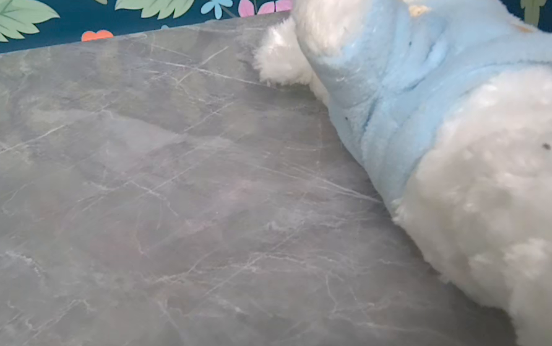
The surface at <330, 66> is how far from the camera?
approx. 7.1 inches
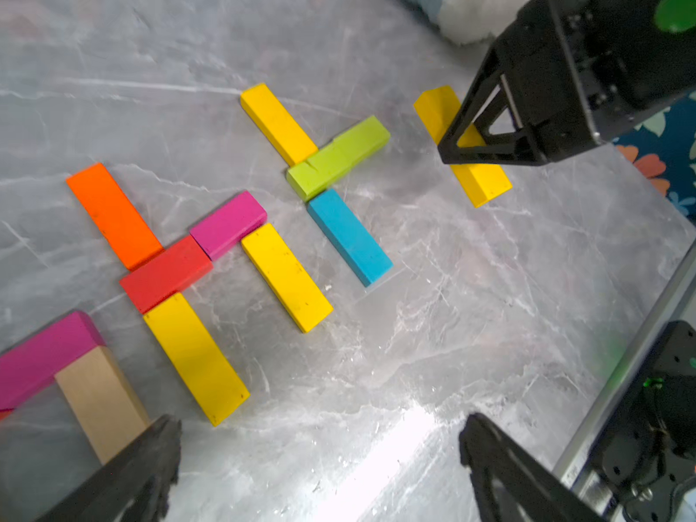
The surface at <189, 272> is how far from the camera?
approx. 8.7 inches
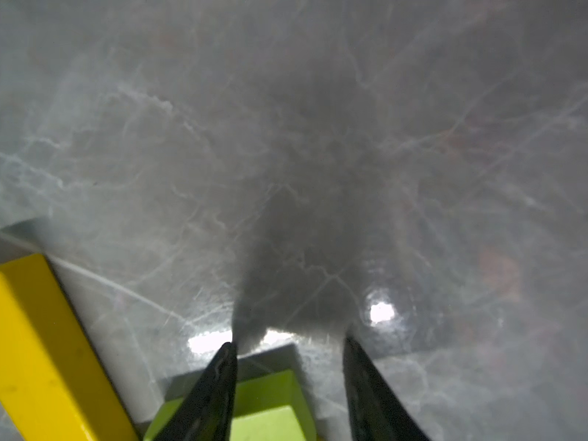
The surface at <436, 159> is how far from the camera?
approx. 3.2 inches
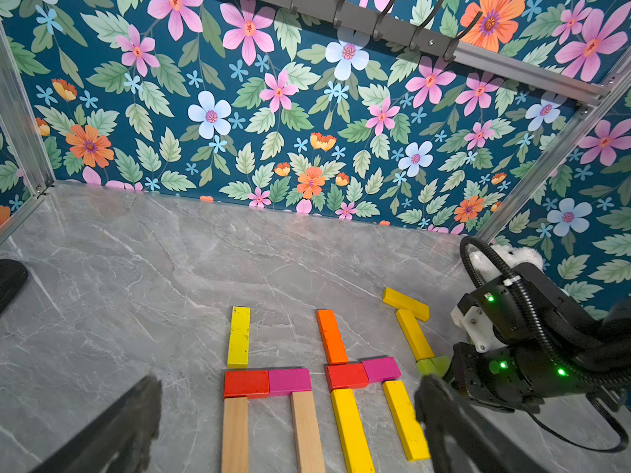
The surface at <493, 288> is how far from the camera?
approx. 12.7 inches
